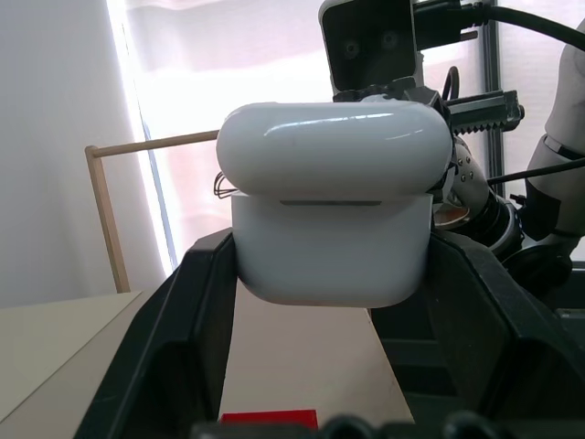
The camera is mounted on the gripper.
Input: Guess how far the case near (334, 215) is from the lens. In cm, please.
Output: 8.6 cm.
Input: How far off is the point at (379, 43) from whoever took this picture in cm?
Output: 16.4 cm.
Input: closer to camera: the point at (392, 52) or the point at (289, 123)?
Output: The point at (289, 123).
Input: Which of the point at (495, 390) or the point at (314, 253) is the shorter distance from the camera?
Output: The point at (495, 390).
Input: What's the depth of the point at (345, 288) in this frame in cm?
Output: 9.0 cm.
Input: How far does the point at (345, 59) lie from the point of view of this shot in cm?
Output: 17.0 cm.
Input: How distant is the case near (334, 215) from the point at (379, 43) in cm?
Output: 11.6 cm.
